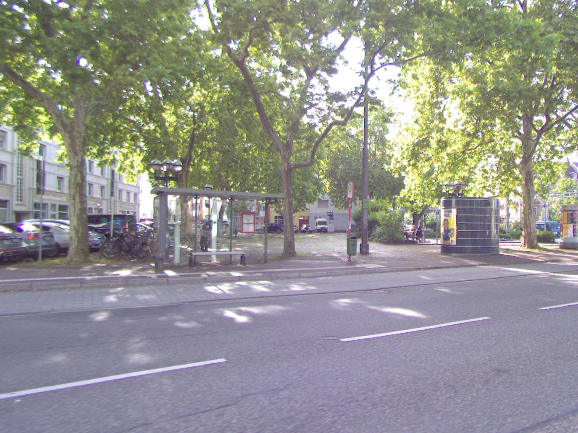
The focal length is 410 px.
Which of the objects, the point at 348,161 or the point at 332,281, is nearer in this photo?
the point at 332,281

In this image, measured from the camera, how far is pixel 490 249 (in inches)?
771

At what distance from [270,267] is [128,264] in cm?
458

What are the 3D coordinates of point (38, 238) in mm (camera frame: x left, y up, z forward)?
(8181, -686, 14710)

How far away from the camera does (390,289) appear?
32.4ft

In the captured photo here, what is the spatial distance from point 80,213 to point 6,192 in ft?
108

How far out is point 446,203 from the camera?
19537 mm

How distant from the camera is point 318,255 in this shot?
17.1m

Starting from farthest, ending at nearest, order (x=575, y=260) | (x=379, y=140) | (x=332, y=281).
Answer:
(x=379, y=140), (x=575, y=260), (x=332, y=281)

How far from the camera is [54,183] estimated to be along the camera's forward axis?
2003 inches

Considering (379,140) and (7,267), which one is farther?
(379,140)

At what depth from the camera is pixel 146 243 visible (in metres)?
17.3

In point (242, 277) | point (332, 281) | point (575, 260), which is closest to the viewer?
point (332, 281)

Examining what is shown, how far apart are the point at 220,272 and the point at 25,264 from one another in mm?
6179

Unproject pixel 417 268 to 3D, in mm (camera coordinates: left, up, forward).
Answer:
(-4687, -1816, 14577)

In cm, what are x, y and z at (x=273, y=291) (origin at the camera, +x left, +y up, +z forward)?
(33, -170, 977)

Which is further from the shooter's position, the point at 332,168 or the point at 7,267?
the point at 332,168

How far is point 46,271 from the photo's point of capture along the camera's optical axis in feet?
39.0

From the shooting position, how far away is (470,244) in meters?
19.2

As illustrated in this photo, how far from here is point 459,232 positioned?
19210 mm

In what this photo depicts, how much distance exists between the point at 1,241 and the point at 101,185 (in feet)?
174

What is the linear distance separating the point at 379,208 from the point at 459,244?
14.9m

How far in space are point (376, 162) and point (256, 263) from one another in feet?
185
